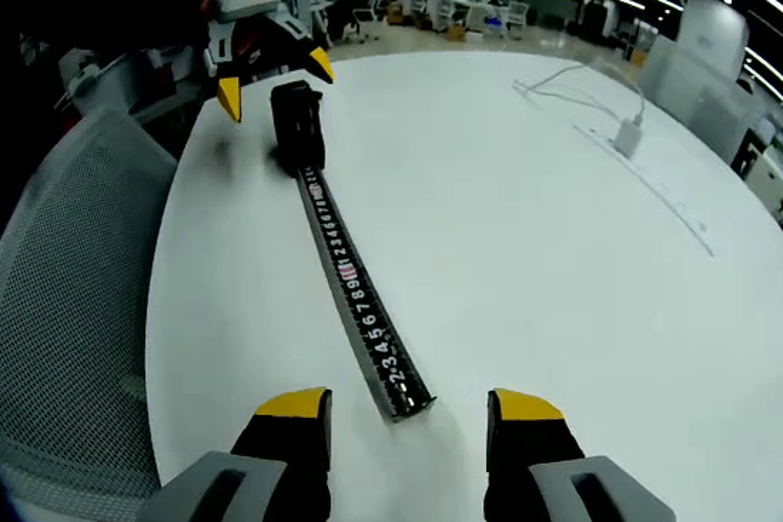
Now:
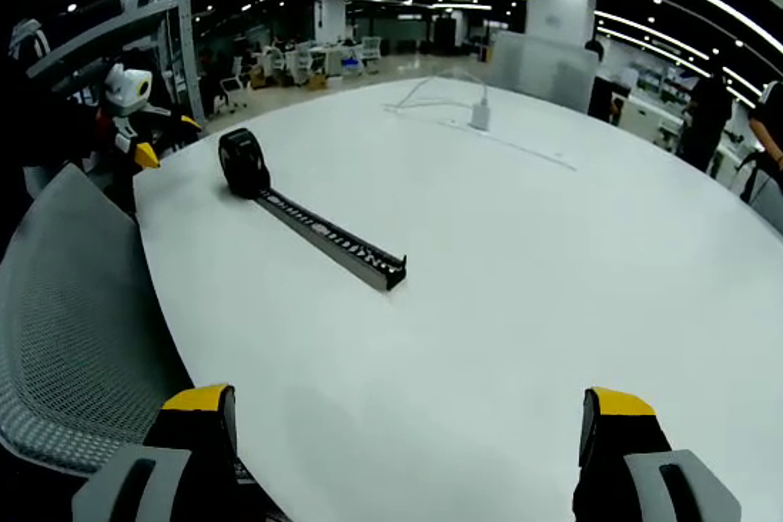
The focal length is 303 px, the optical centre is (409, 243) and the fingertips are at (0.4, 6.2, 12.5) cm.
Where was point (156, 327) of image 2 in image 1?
[140, 314]
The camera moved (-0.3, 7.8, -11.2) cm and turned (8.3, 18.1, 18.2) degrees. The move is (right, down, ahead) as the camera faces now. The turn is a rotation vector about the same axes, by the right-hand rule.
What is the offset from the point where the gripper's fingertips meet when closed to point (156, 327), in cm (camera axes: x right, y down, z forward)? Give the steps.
Match in image 1: (140, 314)
Lens distortion: too large to triangulate
Depth by eye ~ 20.4 cm
Right of the camera ~ -24.0 cm
Down from the camera ~ 8.0 cm
From the fingertips = (right, down, depth) - fingertips = (-24.0, 8.0, 20.4) - (0.4, 6.2, 12.5) = (-24.4, 1.8, 7.9) cm
Is that point where the fingertips would close? no
